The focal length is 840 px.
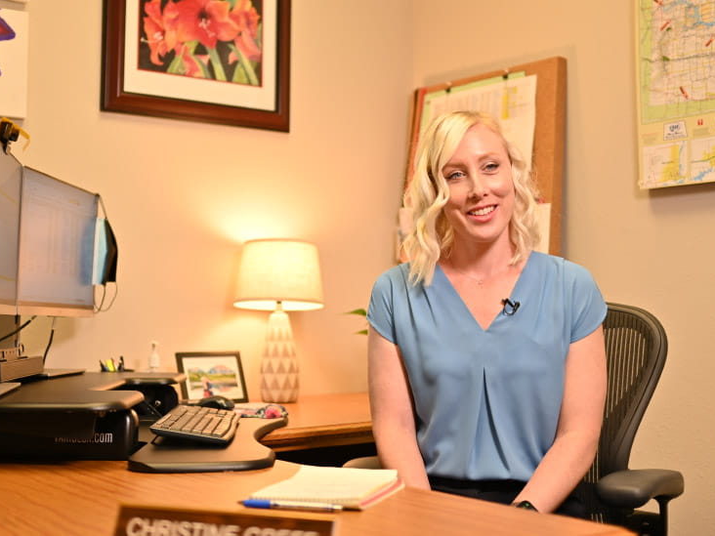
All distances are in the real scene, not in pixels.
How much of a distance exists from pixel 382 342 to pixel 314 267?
1000 millimetres

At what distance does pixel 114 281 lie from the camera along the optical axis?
2336mm

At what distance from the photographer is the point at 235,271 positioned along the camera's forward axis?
2.80m

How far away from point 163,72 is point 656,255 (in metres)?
1.60

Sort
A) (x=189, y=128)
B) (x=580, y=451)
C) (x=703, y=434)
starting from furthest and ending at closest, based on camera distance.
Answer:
(x=189, y=128) > (x=703, y=434) > (x=580, y=451)

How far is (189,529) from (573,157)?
2166 mm

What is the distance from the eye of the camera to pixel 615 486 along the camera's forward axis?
4.82 ft

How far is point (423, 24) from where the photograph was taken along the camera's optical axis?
3203 mm

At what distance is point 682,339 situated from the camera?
2.35 m

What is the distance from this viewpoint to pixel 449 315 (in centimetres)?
170

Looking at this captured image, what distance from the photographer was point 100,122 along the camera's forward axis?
2.56 meters

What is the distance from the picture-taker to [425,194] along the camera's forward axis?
1.79 metres

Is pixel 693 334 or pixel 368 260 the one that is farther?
pixel 368 260

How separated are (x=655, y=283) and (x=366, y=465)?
117 centimetres

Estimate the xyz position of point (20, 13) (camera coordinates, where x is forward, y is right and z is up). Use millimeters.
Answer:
(2426, -973, 735)

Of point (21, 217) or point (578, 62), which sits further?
point (578, 62)

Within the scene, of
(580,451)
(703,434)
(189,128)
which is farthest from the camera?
(189,128)

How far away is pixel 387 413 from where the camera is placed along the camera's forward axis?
1701mm

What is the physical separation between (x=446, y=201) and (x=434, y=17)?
5.31 feet

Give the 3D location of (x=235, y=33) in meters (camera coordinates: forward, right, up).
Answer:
(2.82, -0.41, 0.78)

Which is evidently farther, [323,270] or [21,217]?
[323,270]

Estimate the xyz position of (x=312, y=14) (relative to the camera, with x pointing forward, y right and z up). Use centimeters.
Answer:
(301, -16, 91)

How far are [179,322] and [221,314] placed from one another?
15cm
